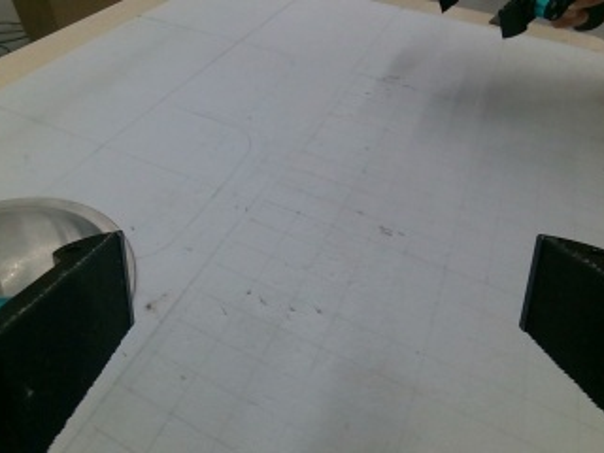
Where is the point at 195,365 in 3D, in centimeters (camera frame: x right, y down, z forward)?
(-5.1, 6.6, 19.3)

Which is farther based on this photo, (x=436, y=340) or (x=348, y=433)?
(x=436, y=340)

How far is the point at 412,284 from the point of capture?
237 millimetres

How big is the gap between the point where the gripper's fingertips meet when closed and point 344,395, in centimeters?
10.5

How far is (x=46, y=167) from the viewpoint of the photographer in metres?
0.275

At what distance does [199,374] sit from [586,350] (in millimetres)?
158

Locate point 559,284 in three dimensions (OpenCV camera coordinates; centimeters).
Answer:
(5.3, 1.2, 8.6)

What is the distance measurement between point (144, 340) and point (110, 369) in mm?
19

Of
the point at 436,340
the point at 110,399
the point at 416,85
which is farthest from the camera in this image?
the point at 416,85

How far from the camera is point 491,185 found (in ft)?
0.991

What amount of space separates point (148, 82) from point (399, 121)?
22.4cm

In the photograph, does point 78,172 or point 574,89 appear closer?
point 78,172

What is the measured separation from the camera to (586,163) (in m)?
0.330

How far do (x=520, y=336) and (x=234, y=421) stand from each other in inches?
6.01

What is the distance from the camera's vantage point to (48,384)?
2.49 inches

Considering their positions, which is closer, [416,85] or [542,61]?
[416,85]

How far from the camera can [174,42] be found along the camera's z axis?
41.4cm

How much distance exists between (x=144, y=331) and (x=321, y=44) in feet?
1.169

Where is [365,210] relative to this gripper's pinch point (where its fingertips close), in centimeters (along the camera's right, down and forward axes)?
(3.7, -1.8, 16.0)

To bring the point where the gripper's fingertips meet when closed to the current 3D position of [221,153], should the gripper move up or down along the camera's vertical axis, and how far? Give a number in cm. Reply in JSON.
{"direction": "up", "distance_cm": 6.1}

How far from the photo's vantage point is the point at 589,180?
0.316 meters

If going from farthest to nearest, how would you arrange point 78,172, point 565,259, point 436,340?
1. point 78,172
2. point 436,340
3. point 565,259

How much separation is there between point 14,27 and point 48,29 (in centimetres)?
38.6

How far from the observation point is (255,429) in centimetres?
17.7

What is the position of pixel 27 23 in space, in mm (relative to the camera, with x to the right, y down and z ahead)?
(-1153, -852, 1659)

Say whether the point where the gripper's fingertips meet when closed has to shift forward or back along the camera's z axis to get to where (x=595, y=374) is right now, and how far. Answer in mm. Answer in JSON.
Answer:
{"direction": "back", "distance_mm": 37}

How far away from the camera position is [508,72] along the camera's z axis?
0.428m
